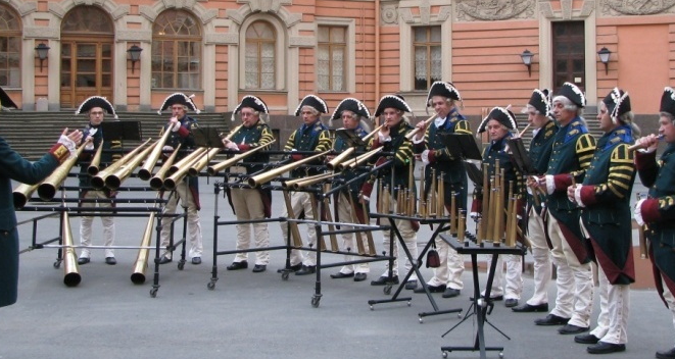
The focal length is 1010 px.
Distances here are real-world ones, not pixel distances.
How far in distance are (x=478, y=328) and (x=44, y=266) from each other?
22.9 feet

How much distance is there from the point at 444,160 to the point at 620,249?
117 inches

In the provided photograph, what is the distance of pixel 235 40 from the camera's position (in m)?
35.1

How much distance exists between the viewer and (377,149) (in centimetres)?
1125

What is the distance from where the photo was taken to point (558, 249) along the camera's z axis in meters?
9.43

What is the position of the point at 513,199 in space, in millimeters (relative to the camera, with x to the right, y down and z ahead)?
(1375, 156, 7938)

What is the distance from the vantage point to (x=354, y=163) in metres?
10.8

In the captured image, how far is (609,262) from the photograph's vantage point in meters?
8.37

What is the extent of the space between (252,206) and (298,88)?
2327cm

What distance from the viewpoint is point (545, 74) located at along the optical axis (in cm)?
3550

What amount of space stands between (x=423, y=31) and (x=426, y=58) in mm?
1016

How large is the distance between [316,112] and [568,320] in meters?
4.55

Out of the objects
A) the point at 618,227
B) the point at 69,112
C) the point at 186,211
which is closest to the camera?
the point at 618,227

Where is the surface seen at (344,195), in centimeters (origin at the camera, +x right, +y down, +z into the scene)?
(9, 19, 1223)

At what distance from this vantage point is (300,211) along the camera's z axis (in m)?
13.0

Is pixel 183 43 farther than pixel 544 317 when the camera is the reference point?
Yes

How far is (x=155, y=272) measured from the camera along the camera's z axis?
436 inches

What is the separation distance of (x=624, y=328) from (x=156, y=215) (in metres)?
5.45

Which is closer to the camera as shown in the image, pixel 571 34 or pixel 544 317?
pixel 544 317

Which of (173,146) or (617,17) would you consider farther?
(617,17)

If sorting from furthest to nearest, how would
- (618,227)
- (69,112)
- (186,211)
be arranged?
(69,112), (186,211), (618,227)

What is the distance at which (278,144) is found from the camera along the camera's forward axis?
112ft

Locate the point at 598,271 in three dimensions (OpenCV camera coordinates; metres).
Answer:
(2.31, 0.82, 8.98)
